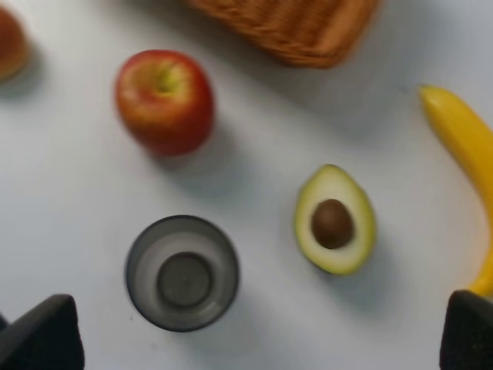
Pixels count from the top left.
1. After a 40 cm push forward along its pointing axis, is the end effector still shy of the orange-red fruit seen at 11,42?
No.
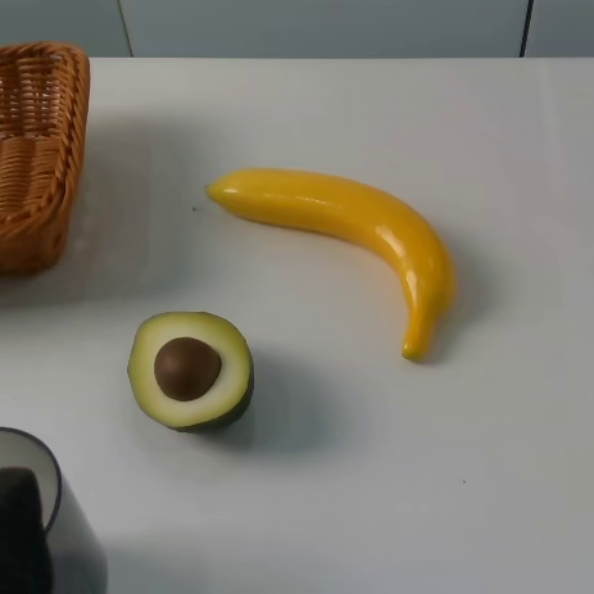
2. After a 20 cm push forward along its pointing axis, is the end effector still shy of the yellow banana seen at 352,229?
Yes.
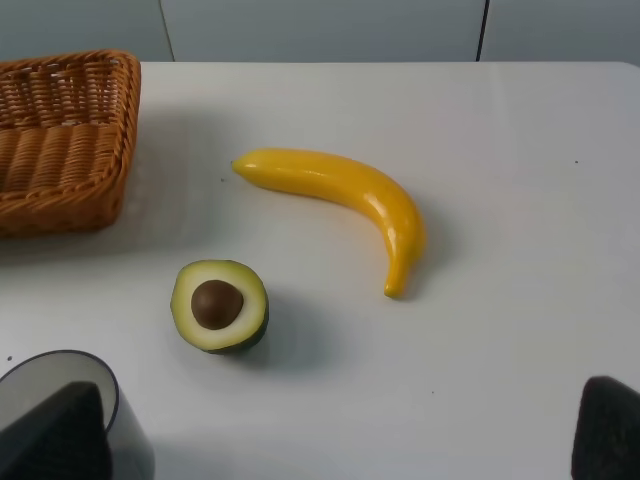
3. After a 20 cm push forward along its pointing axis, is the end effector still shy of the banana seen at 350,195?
Yes.
